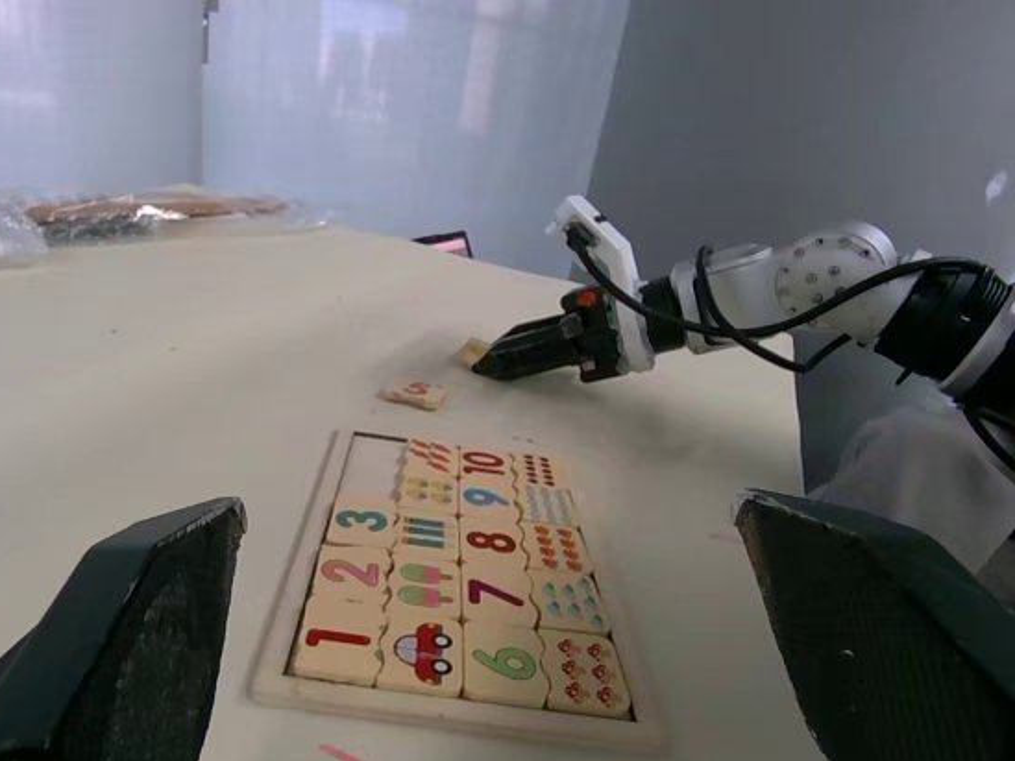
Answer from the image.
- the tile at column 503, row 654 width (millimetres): 26
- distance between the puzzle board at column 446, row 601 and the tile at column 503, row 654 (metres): 0.032
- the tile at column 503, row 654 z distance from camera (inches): 9.8
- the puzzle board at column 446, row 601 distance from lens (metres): 0.270
